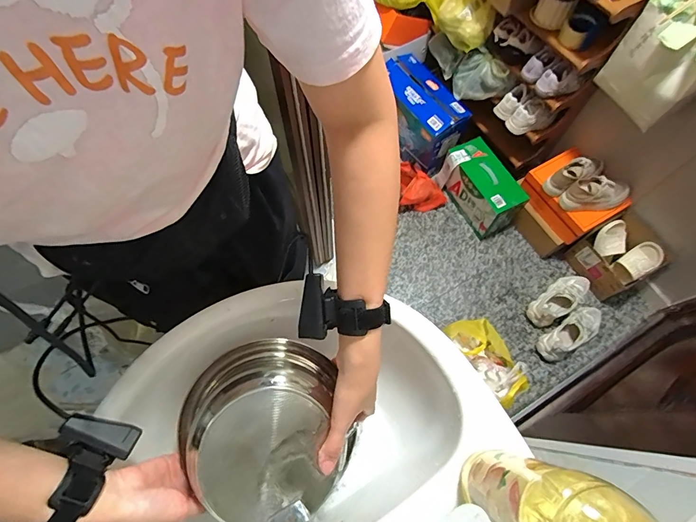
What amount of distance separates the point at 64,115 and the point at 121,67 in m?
0.049

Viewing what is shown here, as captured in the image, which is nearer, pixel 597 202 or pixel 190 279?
pixel 190 279

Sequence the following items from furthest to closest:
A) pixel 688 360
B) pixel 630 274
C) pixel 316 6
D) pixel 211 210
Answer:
pixel 630 274, pixel 688 360, pixel 211 210, pixel 316 6

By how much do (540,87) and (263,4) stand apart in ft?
4.268

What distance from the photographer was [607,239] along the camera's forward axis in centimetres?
142.8

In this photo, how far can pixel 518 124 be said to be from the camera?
1.362 meters

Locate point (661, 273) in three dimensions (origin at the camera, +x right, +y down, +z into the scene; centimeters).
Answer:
(117.9, 4.6, 141.0)

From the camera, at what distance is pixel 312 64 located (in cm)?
25.7

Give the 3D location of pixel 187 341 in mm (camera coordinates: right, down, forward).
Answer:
(-206, 104, 483)

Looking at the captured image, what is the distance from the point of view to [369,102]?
0.302m

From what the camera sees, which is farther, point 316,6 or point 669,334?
point 669,334

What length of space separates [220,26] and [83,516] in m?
0.430

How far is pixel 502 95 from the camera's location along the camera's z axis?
142.2 cm

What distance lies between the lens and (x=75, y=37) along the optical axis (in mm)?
199

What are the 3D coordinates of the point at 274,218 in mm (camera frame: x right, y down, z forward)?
(-121, -70, 617)

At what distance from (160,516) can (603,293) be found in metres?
1.609

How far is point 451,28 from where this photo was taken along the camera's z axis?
1348 mm

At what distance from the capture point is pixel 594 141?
1330 millimetres

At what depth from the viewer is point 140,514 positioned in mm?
371

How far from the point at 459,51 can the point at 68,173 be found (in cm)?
149.3

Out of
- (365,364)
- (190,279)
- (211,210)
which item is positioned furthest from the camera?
(190,279)

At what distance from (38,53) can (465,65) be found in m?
1.497

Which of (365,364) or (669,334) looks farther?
(669,334)
